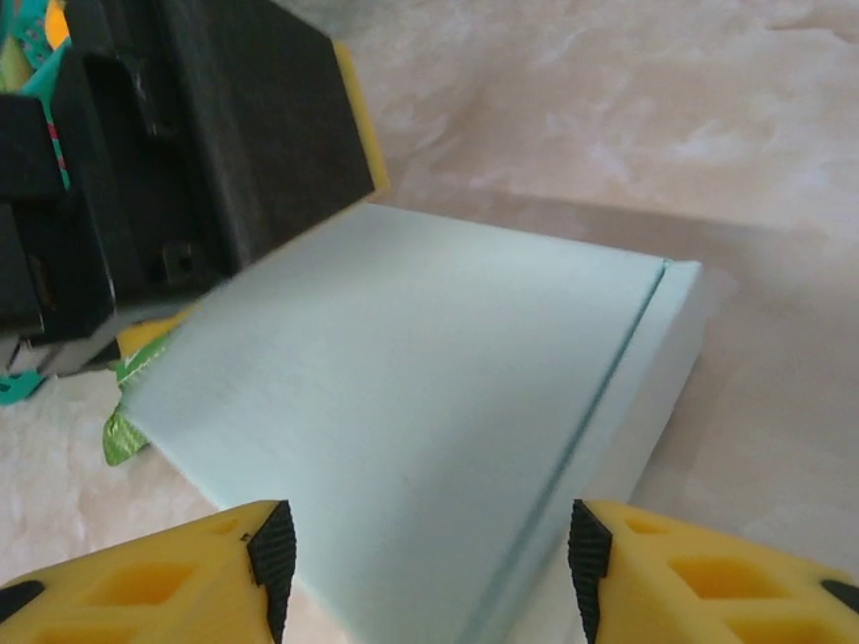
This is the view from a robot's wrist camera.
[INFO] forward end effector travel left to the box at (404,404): 4.3 centimetres
